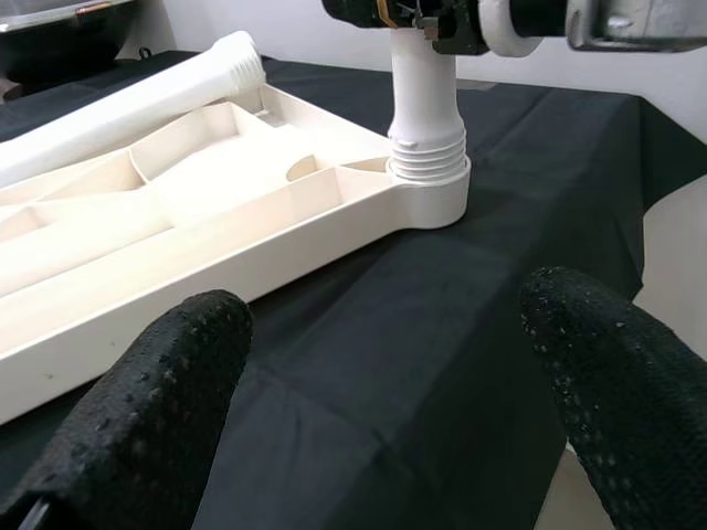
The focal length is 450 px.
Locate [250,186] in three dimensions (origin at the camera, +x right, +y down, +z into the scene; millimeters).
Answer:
(-87, -63, 367)

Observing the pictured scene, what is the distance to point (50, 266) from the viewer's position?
1.015 feet

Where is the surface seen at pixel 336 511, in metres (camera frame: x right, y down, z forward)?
(-0.009, 0.105, 0.191)

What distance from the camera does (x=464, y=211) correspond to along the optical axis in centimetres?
33.6

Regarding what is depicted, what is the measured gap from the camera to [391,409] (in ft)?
0.721

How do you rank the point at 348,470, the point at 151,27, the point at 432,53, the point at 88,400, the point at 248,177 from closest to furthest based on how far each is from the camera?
the point at 88,400 < the point at 348,470 < the point at 432,53 < the point at 248,177 < the point at 151,27

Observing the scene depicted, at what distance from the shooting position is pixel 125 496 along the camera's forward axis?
56 millimetres

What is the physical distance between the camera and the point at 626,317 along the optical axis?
0.243ft

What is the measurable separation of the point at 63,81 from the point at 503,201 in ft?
2.980

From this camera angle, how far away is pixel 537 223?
0.322m

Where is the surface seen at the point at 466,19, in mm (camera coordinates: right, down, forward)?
(55, -122, 225)

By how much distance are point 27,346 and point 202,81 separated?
289 millimetres

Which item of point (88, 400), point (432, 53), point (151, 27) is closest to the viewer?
point (88, 400)

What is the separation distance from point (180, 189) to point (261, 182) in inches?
2.85

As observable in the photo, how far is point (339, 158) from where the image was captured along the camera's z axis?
39.1 cm

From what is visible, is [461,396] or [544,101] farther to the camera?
[544,101]

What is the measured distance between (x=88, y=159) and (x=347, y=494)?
14.42 inches

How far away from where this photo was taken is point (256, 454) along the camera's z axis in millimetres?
207

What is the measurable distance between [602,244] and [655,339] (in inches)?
13.70

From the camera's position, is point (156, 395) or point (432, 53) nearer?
point (156, 395)

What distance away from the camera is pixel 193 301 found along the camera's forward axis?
8.5cm

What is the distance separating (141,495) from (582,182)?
38.9 cm

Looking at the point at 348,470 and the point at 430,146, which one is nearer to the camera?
the point at 348,470
